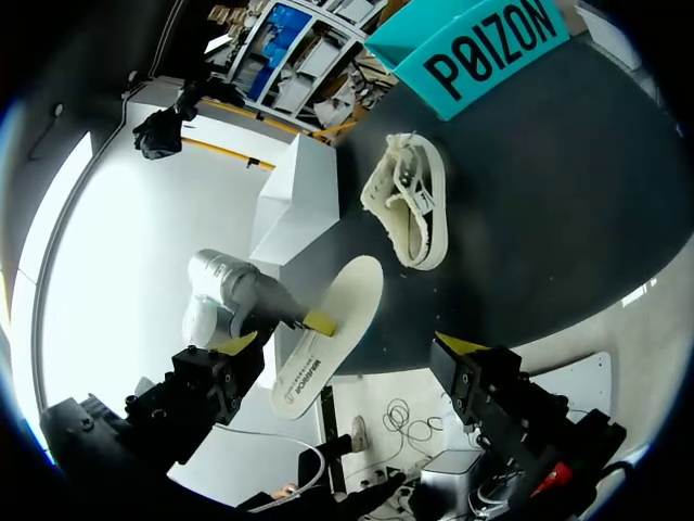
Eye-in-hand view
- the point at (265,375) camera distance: 121.4 centimetres.
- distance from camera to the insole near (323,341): 27.0 centimetres.
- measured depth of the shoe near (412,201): 30.4 centimetres.
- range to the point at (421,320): 34.3 centimetres.
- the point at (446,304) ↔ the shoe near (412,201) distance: 15.8 centimetres.
